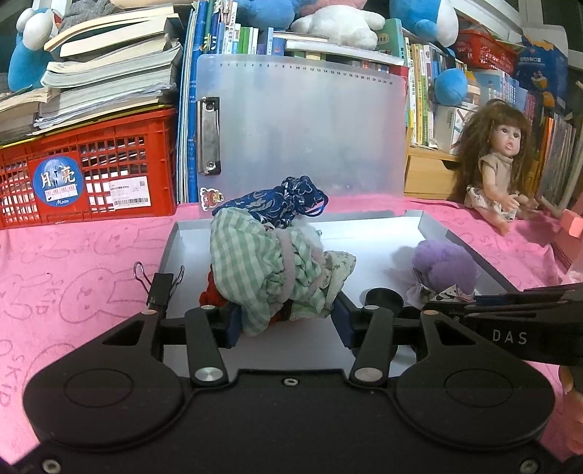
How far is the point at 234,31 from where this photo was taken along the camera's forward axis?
28.8 centimetres

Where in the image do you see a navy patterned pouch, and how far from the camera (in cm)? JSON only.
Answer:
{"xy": [288, 201], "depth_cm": 22.2}

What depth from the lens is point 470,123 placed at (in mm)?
417

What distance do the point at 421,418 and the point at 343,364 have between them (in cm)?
13.4

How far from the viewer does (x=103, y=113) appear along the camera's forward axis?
0.816ft

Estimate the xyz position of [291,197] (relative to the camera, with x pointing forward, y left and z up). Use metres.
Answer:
(0.225, -0.001, 0.027)

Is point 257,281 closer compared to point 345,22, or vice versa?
point 257,281

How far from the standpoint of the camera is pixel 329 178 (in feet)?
1.31

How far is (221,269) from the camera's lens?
125mm

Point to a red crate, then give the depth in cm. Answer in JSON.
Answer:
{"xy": [91, 171], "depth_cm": 29.6}

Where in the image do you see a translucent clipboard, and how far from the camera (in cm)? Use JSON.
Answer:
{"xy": [302, 128], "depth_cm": 36.2}

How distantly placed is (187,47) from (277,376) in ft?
1.22

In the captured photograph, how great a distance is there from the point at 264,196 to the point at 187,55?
231 millimetres

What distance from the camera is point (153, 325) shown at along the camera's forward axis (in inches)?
3.15

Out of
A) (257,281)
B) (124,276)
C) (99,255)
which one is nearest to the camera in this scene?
(257,281)

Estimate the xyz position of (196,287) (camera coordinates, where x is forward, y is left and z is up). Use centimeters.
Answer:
(21.7, 7.9, -4.8)

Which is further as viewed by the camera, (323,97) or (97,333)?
(323,97)

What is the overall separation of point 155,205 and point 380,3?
0.62 metres

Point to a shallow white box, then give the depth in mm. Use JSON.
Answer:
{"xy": [448, 233], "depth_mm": 279}

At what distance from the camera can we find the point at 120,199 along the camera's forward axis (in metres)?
0.32

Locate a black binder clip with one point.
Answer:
(160, 288)

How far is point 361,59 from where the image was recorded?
1.176 feet
